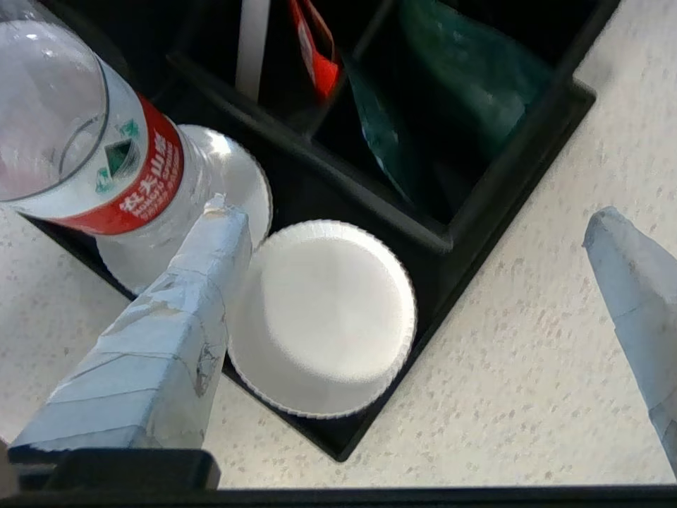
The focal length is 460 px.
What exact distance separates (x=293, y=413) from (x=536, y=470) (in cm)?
13.9

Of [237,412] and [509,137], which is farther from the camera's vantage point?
[237,412]

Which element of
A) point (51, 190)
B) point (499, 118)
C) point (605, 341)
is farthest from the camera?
point (605, 341)

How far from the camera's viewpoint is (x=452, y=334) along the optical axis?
0.253 m

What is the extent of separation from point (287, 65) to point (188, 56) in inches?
2.42

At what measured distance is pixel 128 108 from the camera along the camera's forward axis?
0.566ft

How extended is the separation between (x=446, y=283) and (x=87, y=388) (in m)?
0.200

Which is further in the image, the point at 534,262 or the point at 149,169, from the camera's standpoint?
the point at 534,262

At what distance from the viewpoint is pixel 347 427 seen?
251mm

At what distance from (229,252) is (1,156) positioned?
0.282 feet

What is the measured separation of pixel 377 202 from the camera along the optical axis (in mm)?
216

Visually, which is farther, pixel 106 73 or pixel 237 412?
pixel 237 412

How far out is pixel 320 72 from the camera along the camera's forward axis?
0.217 m

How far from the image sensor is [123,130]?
168mm

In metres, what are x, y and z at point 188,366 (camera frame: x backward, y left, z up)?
(-0.086, 0.027, -0.021)

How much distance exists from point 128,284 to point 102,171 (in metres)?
0.109

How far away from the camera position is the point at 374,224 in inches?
10.29

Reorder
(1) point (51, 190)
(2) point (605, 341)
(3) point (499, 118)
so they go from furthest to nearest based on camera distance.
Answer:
1. (2) point (605, 341)
2. (3) point (499, 118)
3. (1) point (51, 190)

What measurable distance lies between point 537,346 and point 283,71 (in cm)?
21.7

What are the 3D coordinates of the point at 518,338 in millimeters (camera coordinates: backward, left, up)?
(-247, -102, -48)

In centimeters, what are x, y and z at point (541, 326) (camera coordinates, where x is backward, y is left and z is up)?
(-24.6, -11.5, -4.1)

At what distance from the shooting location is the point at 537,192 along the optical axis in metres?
0.254

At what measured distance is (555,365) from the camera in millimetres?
242
